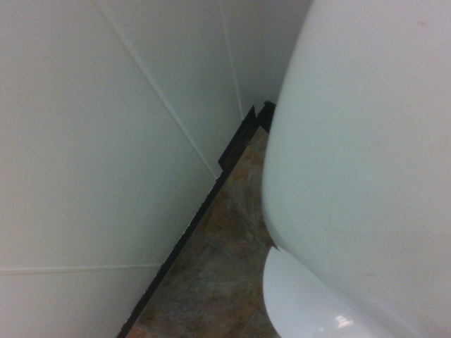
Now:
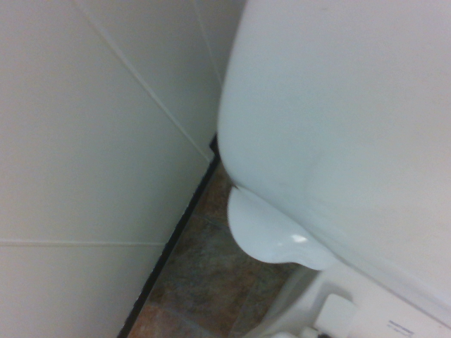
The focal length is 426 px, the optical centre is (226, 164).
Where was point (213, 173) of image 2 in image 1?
[219, 191]
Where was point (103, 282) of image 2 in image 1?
[89, 308]
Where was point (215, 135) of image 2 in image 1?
[225, 151]
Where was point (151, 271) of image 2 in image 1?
[143, 293]
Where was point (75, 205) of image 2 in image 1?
[64, 226]
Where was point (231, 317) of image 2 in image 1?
out of view
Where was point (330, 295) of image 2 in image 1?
out of view
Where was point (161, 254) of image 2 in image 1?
[155, 275]
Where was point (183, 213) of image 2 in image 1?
[183, 232]
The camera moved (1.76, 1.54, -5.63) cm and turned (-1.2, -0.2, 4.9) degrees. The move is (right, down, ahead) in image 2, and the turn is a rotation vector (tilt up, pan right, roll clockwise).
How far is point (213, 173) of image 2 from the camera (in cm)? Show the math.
Same point in image 1: (219, 191)
Lens distortion: small
With the camera's turn undone = (219, 191) rotated by (1.2, 0.2, -4.9) degrees = (222, 182)
Disparity in x = 222 - 213 = 9 px, too small to triangulate
Depth by eye: about 82.0 cm
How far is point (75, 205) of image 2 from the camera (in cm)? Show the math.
Same point in image 1: (64, 226)
Lens distortion: small
With the camera's turn undone = (64, 226) rotated by (1.2, 0.2, -4.9) degrees = (72, 230)
Disparity in y = 230 - 205 = 25 px
Pixels from centre = 230 - 164 = 66 px
Depth = (focal length * move down - pixels from centre * move ahead) / disparity = (426 * 1.54 - 66 * (-5.63)) / 25 = (656.04 - (-371.58)) / 25 = 1027.62 / 25 = 41.1 cm
